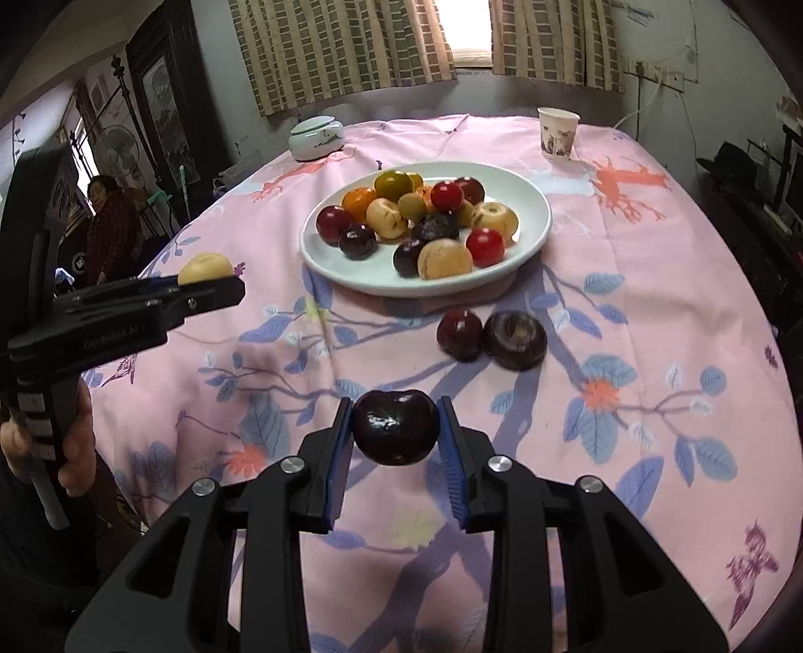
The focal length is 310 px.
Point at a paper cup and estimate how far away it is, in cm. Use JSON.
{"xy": [558, 125], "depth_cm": 36.2}
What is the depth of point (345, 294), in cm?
27.2
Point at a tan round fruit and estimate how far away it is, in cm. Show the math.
Pixel: (444, 257)
Edge pixels: (417, 262), (470, 253)
Span in the image = √((470 - 417)² + (262 - 253)²) = 54 px
Physical span ≈ 4.1 cm
Distance from the camera = focal length × physical span / span in the image = 310 × 4.1 / 54 = 23.5 cm
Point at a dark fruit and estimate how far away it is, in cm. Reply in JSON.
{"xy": [394, 427], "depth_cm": 10.8}
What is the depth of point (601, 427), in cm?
15.1
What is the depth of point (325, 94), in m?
1.036
